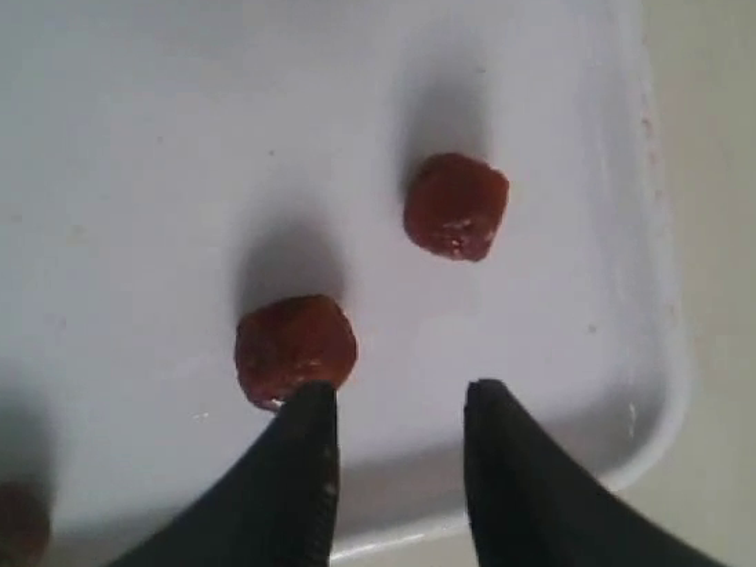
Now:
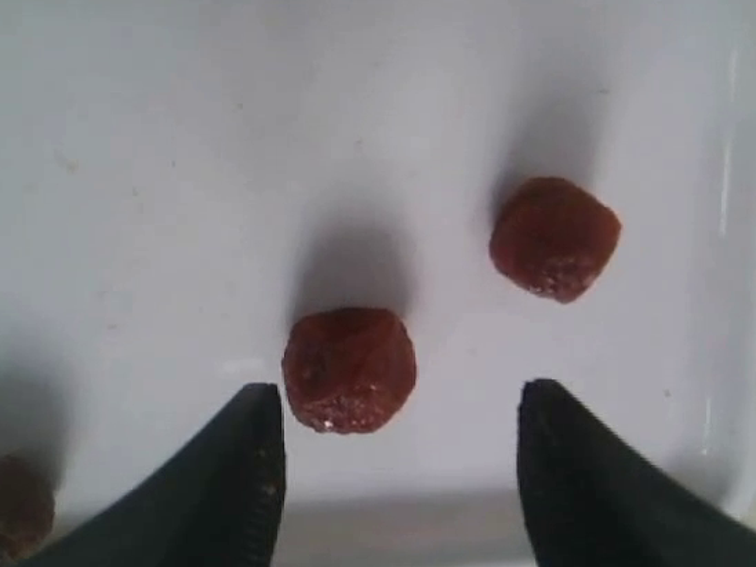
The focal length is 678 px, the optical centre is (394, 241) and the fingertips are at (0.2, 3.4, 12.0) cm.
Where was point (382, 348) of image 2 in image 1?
[319, 328]
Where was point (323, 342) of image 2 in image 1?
[263, 333]
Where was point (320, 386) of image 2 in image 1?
[265, 371]
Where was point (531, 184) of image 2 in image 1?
[430, 161]
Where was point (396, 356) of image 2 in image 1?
[334, 333]
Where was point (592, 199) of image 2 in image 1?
[482, 165]
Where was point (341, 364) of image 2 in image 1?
[282, 348]
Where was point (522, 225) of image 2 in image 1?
[426, 198]
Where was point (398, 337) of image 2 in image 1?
[334, 316]
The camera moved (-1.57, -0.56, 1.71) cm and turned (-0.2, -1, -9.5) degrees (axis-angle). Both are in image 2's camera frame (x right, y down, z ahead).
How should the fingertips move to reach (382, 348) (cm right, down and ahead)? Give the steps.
In image 1: (319, 328)
Lens distortion: small
Corrected for the turn = (319, 328) rotated by (0.2, 1, 9.5) degrees = (318, 313)
Disparity in x = 318 - 382 = -64 px
Pixels from centre = 318 - 394 = -76 px
Depth = (focal length * move right - pixels from centre * move ahead) / disparity = (678 * (-1.57) - (-76) * 1.71) / (-64) = (-1064.46 - (-129.96)) / (-64) = -934.5 / (-64) = 14.6 cm
Right of the camera = (x - centre x) * depth / focal length = (382 - 394) * 14.6 / 678 = -0.3 cm
Down from the camera = (y - centre y) * depth / focal length = (348 - 241) * 14.6 / 678 = 2.3 cm
From the fingertips = (right, down, depth) - fingertips = (-0.3, 2.3, 14.6) - (0.2, 3.4, 12.0) = (-0.5, -1.1, 2.6) cm
Between the fingers? no
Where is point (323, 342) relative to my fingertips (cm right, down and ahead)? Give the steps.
In image 1: (263, 333)
Lens distortion: small
Corrected for the turn = (263, 333) rotated by (0.2, 1, 9.5) degrees = (262, 308)
Disparity in x = 262 - 323 = -61 px
Pixels from centre = 262 - 394 = -132 px
Depth = (focal length * move right - pixels from centre * move ahead) / disparity = (678 * (-1.57) - (-132) * 1.71) / (-61) = (-1064.46 - (-225.72)) / (-61) = -838.74 / (-61) = 13.7 cm
Right of the camera = (x - centre x) * depth / focal length = (323 - 394) * 13.7 / 678 = -1.4 cm
Down from the camera = (y - centre y) * depth / focal length = (342 - 241) * 13.7 / 678 = 2.0 cm
From the fingertips = (right, down, depth) - fingertips = (-1.4, 2.0, 13.7) - (0.2, 3.4, 12.0) = (-1.6, -1.4, 1.7) cm
Between the fingers? no
